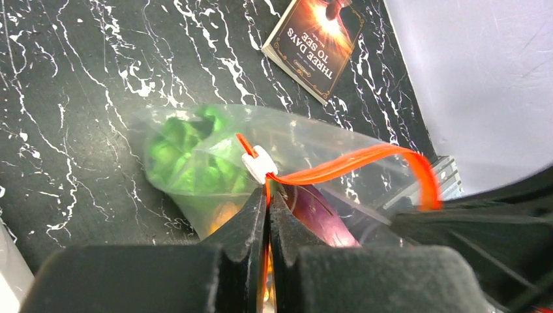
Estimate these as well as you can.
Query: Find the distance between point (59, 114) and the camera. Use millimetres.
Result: Approx. 310 mm
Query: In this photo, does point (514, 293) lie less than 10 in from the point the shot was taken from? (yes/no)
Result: Yes
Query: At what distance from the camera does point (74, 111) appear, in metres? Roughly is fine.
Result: Approx. 0.32 m
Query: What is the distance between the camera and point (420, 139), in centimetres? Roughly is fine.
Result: Approx. 62 cm
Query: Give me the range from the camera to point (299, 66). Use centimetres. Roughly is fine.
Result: Approx. 46 cm
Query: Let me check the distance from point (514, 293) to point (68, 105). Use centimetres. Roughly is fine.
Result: Approx. 43 cm
